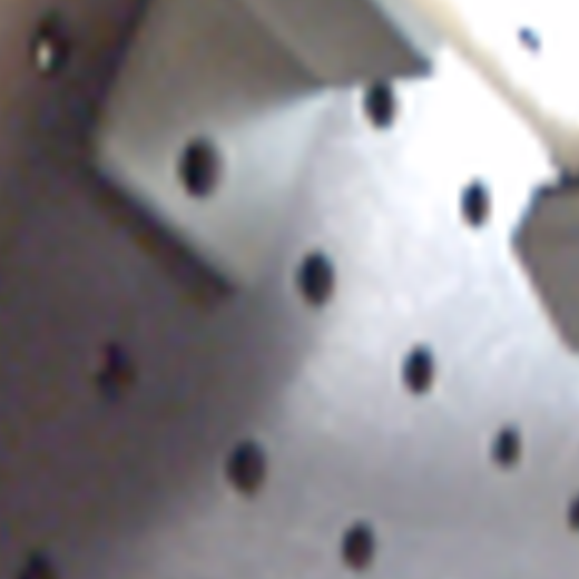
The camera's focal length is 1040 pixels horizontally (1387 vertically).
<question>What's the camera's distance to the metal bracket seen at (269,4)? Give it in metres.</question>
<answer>About 0.141 metres from the camera.</answer>
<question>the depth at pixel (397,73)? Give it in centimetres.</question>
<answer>Somewhere near 13.7 centimetres.</answer>
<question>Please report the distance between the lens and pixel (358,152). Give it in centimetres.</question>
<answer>Pixel (358,152) sits about 16.1 centimetres away.</answer>
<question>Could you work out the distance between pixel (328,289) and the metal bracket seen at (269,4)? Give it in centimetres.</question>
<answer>About 3.6 centimetres, straight-line.</answer>
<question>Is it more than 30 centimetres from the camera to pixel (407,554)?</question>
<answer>No.</answer>
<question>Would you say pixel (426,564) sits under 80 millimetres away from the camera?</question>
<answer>No.</answer>
